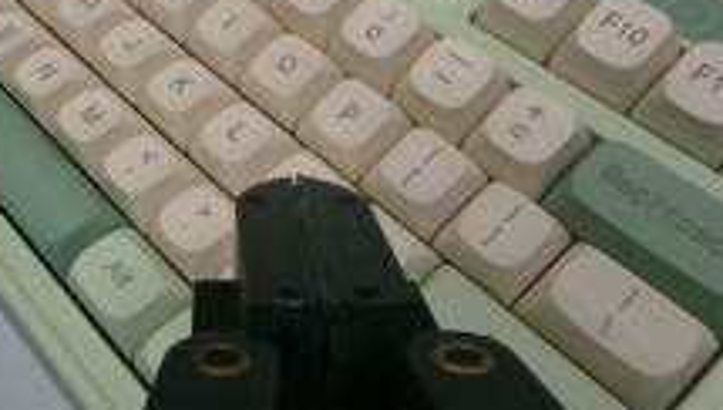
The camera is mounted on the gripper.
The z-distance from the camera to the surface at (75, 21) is 0.17m.
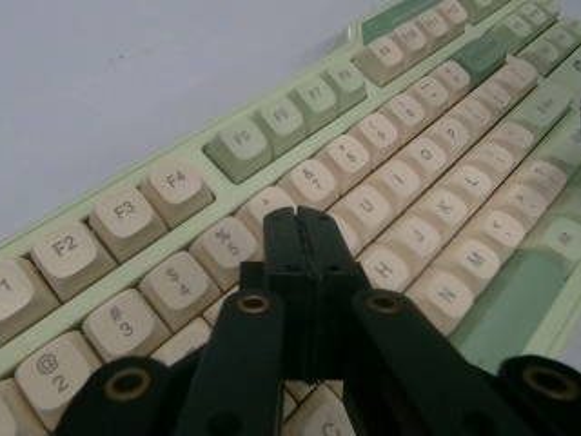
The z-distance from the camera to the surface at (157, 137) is 0.18m.
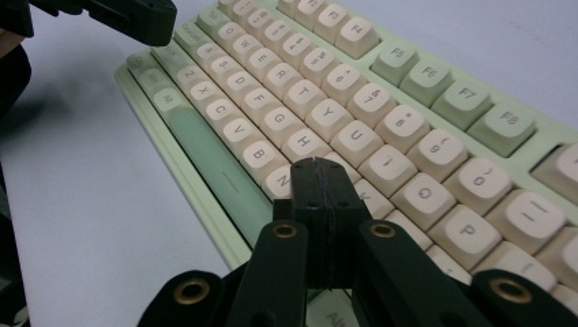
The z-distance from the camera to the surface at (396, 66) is 0.14m.
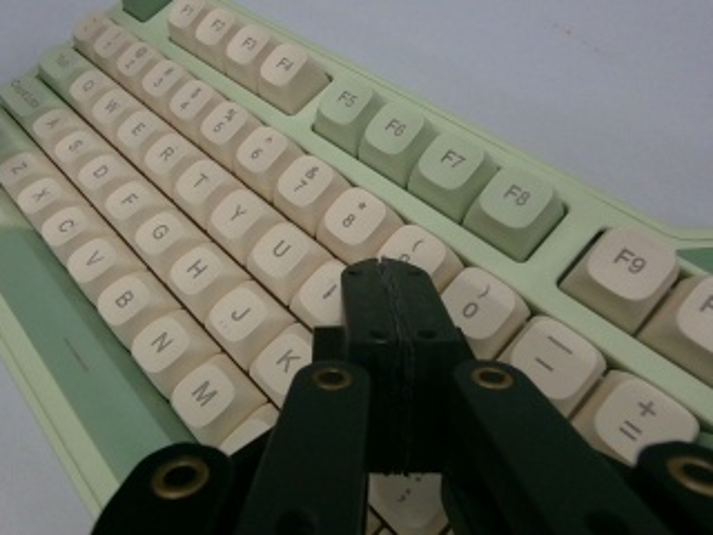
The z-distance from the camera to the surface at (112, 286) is 0.13m.
